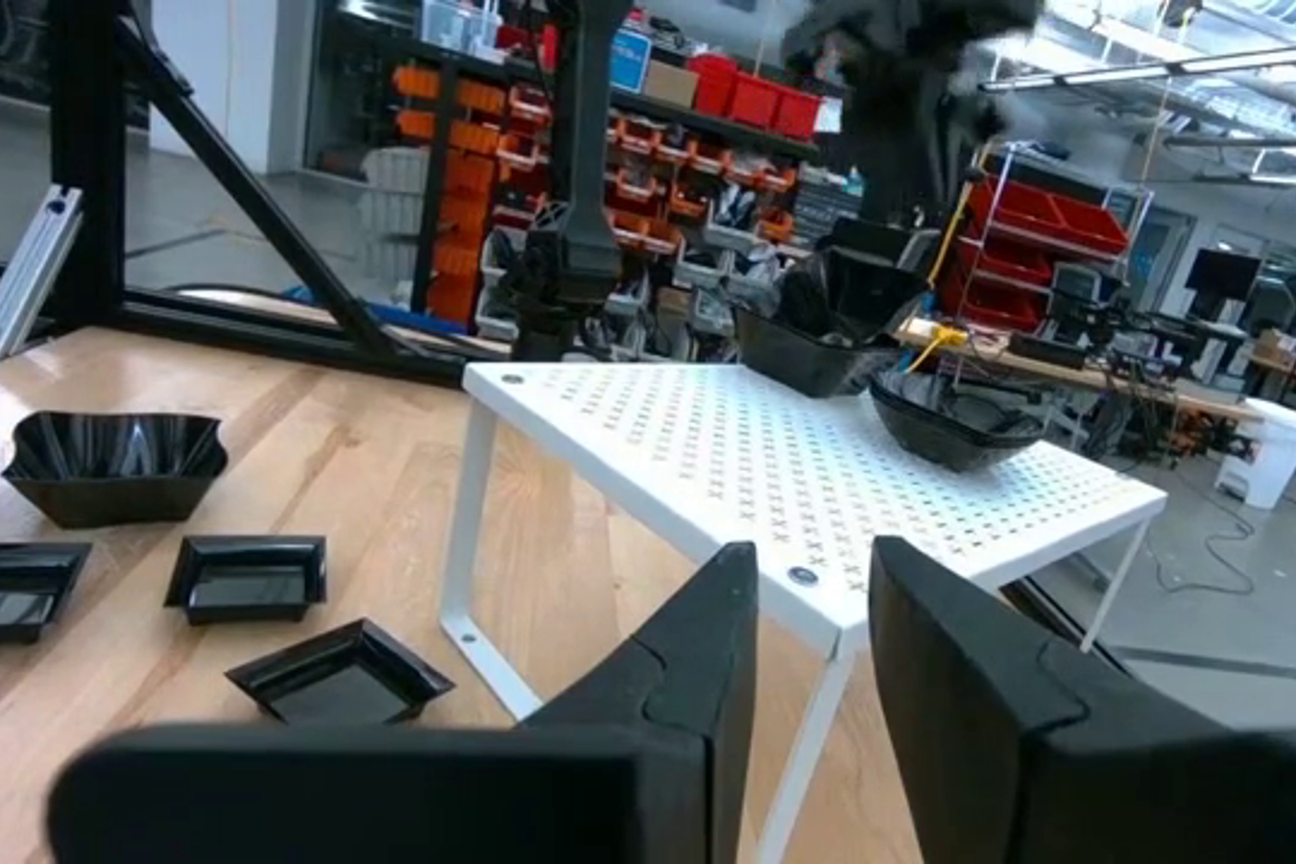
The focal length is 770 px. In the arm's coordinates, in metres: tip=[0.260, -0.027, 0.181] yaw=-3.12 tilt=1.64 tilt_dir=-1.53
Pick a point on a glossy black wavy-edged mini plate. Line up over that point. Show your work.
Glossy black wavy-edged mini plate: pixel (15, 574)
Going straight down, the gripper lands: below the image
Error right in the image: about -0.285 m
Error up in the image: about 0.195 m
Image right, in the arm's axes = (cos(yaw), sin(yaw)) = (cos(-3.12), sin(-3.12)) = (-1.000, -0.022)
Image up, in the arm's axes = (-sin(yaw), cos(yaw)) = (0.022, -1.000)
Move = error right * image right + error up * image up = -0.285 * (-1.000, -0.022) + 0.195 * (0.022, -1.000) = (0.289, -0.189) m
New position = tip + move = (0.260, -0.027) + (0.289, -0.189) = (0.549, -0.216) m
Distance to move = sqrt(0.289^2 + (-0.189)^2) = 0.345 m
Lined up before moving (within 0.02 m)? 0.345 >= 0.02, so no
